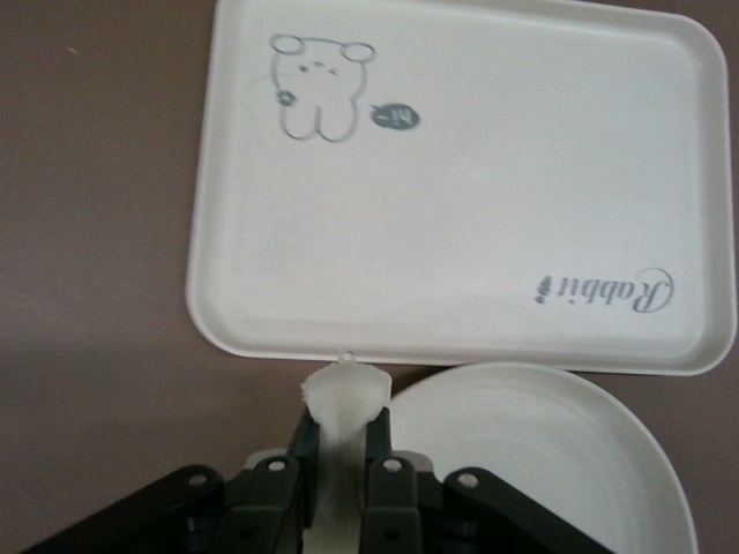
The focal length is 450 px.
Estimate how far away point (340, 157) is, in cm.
25.3
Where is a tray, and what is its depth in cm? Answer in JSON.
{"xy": [442, 184], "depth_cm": 25.9}
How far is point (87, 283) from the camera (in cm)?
23.3
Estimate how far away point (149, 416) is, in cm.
22.9
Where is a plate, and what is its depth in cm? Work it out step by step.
Position in the image: (537, 426)
Edge pixels: (411, 386), (686, 501)
Size in the image = sqrt((686 - 411)^2 + (501 - 386)^2) = 298 px
True size ≈ 15.6 cm
Depth = focal length * true size / size in the image = 450 * 15.6 / 298 = 23.6 cm
